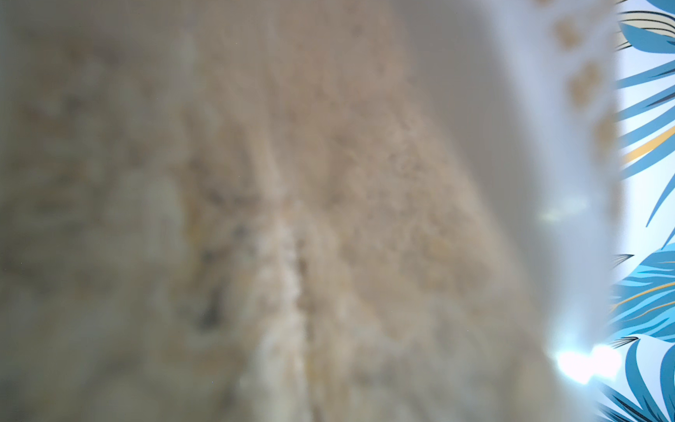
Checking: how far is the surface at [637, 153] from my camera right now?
443 mm
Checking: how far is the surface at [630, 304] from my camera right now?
507 mm
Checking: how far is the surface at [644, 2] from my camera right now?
395 mm
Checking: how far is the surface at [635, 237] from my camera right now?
475 mm
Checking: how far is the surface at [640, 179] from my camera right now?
450 mm
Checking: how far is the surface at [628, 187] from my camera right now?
460 mm
